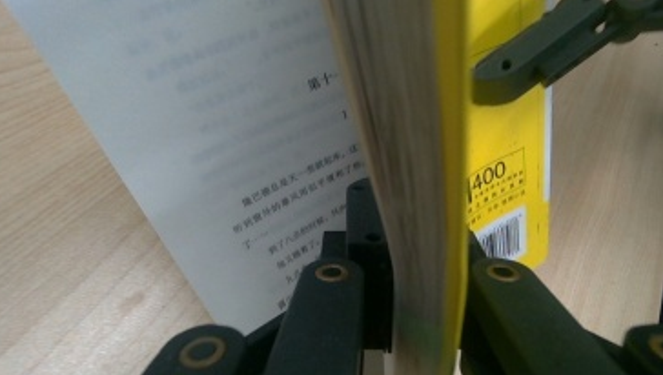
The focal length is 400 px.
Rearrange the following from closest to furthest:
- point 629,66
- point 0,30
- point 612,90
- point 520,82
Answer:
point 520,82 < point 0,30 < point 612,90 < point 629,66

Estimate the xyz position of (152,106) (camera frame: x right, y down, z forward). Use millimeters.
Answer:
(-46, -21, 104)

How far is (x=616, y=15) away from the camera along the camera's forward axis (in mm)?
118

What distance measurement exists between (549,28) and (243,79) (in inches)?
3.74

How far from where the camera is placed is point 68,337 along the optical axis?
148 mm

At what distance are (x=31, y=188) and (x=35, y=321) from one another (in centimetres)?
5.2

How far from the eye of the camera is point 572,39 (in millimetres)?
120

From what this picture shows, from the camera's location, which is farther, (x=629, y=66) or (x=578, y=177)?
(x=629, y=66)

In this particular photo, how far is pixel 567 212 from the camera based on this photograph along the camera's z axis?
0.246 meters

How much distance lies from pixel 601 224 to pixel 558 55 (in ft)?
0.596

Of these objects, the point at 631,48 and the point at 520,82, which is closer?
the point at 520,82

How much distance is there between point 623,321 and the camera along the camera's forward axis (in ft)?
0.739

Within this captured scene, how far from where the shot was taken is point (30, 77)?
180 mm

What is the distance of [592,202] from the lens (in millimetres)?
257

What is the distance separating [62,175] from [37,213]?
0.058 ft

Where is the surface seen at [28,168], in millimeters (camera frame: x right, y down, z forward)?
(-123, -8, 166)

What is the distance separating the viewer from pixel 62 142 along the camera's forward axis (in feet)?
0.569

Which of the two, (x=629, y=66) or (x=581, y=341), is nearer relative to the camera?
(x=581, y=341)

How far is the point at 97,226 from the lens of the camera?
16.5 cm

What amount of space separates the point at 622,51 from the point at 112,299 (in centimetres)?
43.3

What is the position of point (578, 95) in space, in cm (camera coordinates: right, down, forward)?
(19.4, -7.2, 29.9)

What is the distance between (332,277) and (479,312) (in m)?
0.026

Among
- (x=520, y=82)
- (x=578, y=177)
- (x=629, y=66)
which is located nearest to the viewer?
(x=520, y=82)
